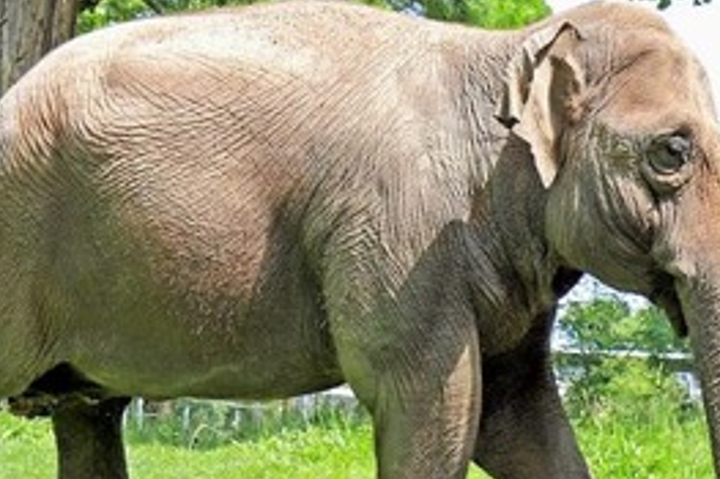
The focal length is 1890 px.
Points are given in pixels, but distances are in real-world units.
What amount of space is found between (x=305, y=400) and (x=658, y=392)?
3.38m

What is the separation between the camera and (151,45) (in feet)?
27.2

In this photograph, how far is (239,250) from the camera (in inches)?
307

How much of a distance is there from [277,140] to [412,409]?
1.30 m

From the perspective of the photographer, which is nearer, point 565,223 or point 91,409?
point 565,223

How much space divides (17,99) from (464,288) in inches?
90.3

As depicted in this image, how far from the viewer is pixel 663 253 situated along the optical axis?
275 inches

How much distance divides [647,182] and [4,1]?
7160 mm

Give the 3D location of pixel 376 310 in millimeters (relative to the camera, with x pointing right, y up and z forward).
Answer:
(65, -276, 7370)

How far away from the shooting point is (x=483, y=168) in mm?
7488

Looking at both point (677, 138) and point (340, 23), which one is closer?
point (677, 138)

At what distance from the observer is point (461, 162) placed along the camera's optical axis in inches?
296

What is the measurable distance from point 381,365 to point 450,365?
0.27m

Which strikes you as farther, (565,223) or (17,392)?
(17,392)

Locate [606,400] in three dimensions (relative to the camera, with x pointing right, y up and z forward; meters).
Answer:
(1.98, -1.30, 15.13)

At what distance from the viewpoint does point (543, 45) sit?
24.1 ft

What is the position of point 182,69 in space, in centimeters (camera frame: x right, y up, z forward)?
(-75, 72, 806)

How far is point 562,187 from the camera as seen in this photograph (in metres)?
7.19

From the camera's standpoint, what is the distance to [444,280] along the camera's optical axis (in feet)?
24.1

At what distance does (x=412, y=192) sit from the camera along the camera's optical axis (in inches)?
293

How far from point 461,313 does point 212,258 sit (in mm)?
1109
